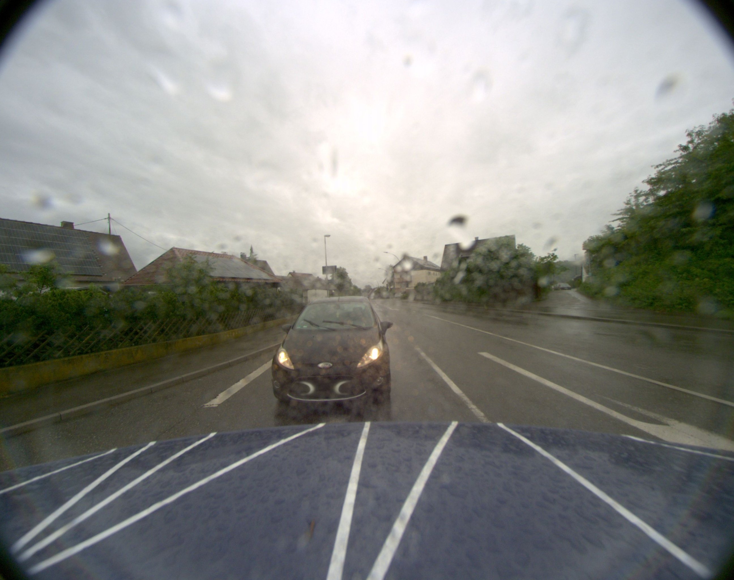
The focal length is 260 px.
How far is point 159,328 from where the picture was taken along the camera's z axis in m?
6.65

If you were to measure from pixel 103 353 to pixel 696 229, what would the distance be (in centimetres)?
2281

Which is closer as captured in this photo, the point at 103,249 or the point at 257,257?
the point at 103,249

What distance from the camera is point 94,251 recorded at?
22869mm

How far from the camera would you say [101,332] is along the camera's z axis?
5730 millimetres

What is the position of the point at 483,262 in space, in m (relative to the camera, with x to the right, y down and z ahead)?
(9.59, -2.49, 21.51)

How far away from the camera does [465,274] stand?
2536 cm

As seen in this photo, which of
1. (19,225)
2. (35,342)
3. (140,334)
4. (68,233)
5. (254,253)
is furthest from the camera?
(254,253)

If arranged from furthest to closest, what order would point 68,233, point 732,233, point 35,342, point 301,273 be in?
1. point 301,273
2. point 68,233
3. point 732,233
4. point 35,342

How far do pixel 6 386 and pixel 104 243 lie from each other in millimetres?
27766

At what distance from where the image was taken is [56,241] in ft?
69.4

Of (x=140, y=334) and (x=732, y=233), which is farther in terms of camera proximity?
(x=732, y=233)

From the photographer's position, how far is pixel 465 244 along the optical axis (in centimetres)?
4075

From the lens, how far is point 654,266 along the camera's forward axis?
14.6 meters

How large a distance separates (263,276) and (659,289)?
913 inches

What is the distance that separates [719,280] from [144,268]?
3016 cm

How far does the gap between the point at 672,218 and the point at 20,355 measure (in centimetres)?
2287

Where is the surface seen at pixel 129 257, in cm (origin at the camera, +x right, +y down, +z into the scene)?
(-2315, -345, 2494)

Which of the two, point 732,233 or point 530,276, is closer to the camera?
point 732,233

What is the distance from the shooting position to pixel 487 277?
21533mm

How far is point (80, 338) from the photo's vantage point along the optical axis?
5.21m

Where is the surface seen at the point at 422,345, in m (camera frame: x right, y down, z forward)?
(1.62, 1.57, 7.70)

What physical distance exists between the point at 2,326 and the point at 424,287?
37.5 meters
